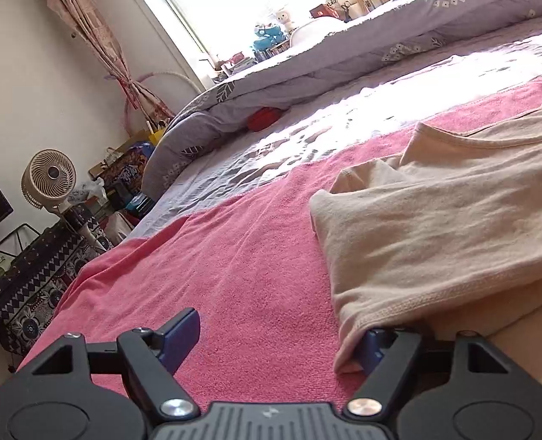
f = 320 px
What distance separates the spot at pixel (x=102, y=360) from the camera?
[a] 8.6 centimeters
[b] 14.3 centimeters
a

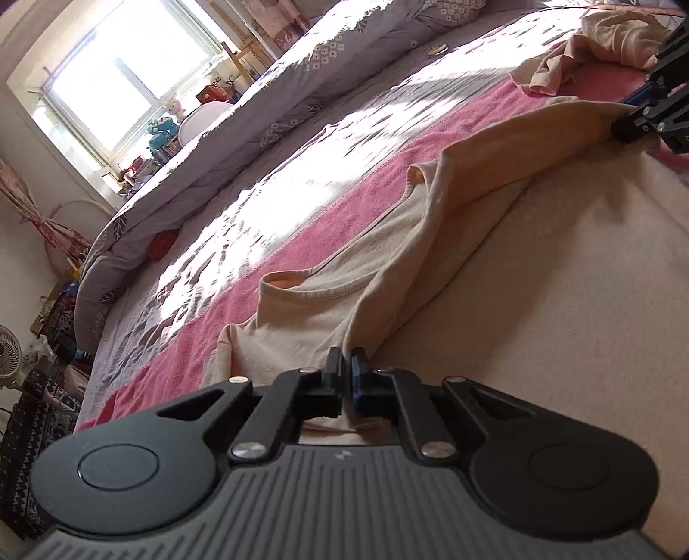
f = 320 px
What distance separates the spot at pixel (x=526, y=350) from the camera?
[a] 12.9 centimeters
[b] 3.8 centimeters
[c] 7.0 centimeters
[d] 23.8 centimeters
a

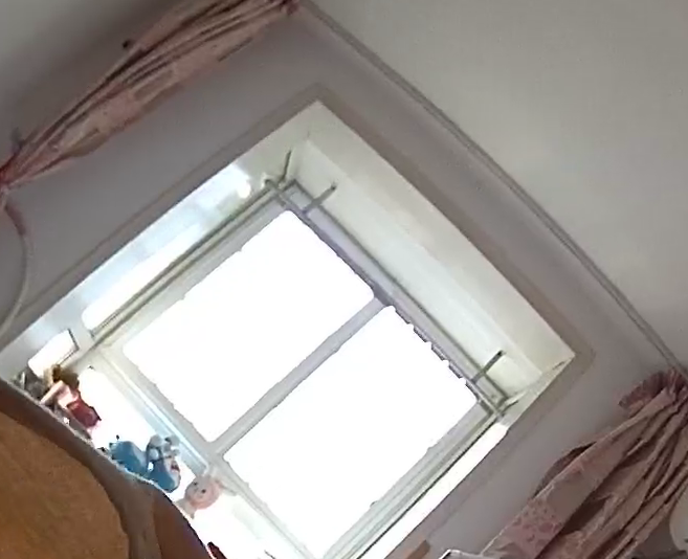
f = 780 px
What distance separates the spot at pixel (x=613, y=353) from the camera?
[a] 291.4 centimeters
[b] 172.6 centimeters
a

